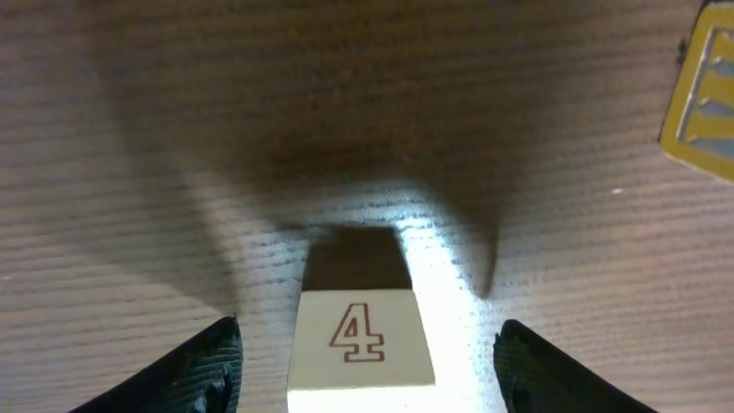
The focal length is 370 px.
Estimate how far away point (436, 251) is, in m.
0.096
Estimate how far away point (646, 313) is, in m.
0.111
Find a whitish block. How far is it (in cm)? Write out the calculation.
Location: (360, 371)
Edges: (293, 351), (428, 351)
Size in pixels = 428 - 293 = 135 px
Physical size ≈ 2.9 cm
Depth = focal length · physical size / size in pixels = 370 · 2.9 / 135 = 7.9 cm
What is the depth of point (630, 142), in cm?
8.5
